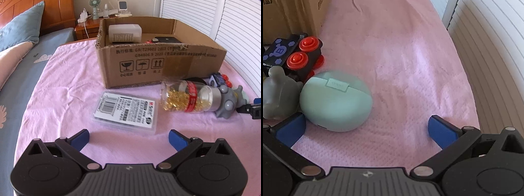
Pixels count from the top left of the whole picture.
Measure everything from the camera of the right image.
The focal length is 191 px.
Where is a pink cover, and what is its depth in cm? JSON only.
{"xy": [399, 39], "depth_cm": 21.1}
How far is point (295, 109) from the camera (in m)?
0.139
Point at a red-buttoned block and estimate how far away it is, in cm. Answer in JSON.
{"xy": [295, 57], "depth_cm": 15.6}
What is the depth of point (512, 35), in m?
0.283
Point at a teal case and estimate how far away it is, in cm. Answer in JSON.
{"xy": [336, 99], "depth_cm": 13.7}
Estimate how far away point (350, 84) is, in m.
0.147
